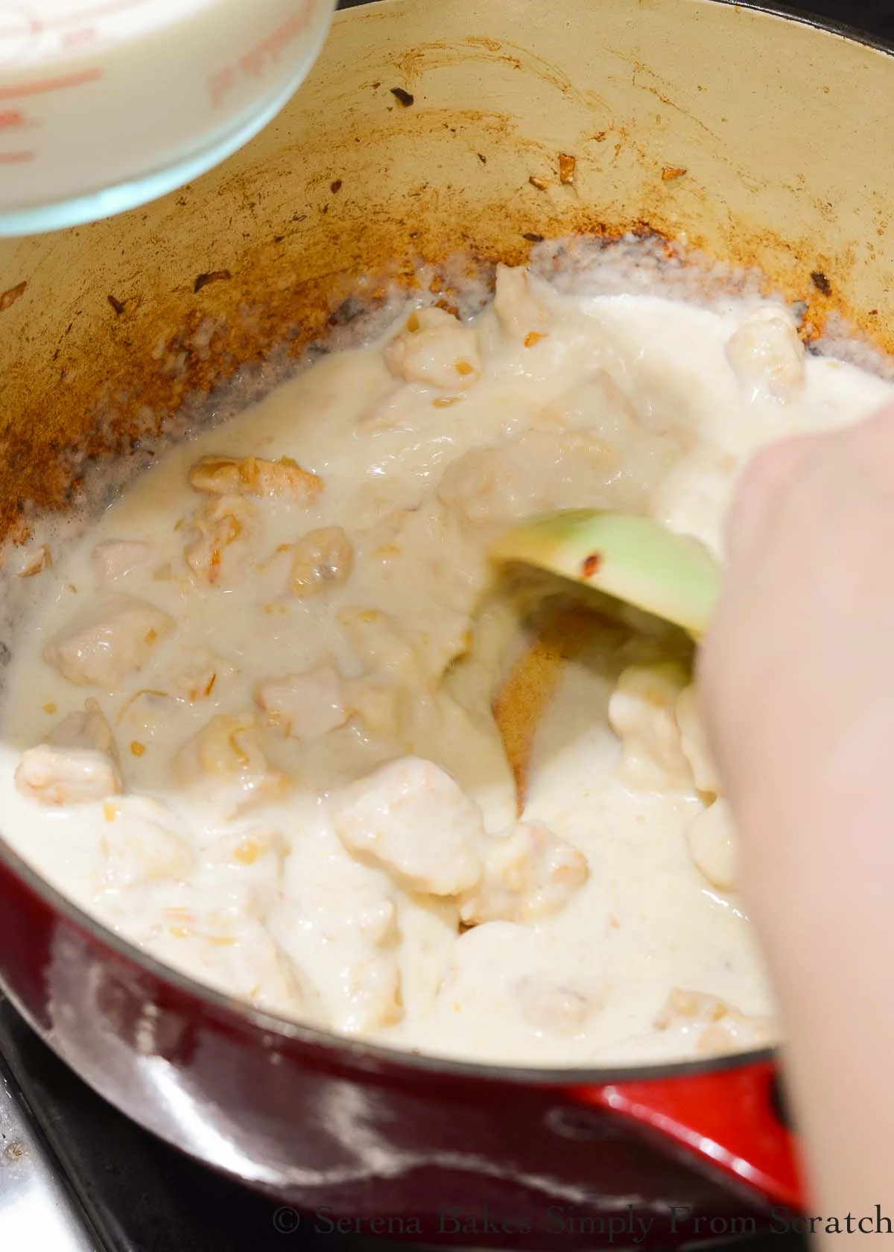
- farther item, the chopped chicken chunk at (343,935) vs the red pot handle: the chopped chicken chunk
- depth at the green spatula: 0.585 m
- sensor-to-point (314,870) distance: 0.576 m
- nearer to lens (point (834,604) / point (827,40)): point (834,604)
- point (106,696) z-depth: 0.618 m
